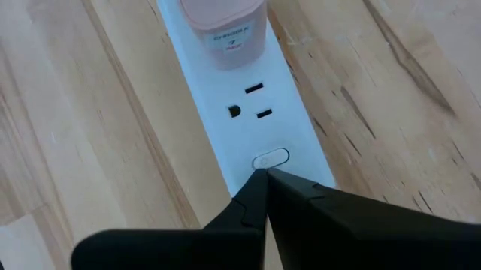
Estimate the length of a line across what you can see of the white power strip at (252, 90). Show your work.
Actual span ≈ 4.4 cm
Endpoints: (199, 112), (290, 75)
Span in the image = √((290 − 199)² + (112 − 75)²) = 98 px
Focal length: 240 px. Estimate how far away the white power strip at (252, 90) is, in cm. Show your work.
Distance = focal length × actual span ÷ span in the image = 240 × 4.4 ÷ 98 = 10.8 cm
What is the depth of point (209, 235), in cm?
3.4
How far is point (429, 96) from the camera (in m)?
0.135
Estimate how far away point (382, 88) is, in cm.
13.8
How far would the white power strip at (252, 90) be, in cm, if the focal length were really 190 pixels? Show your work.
Distance = focal length × actual span ÷ span in the image = 190 × 4.4 ÷ 98 = 8.5 cm
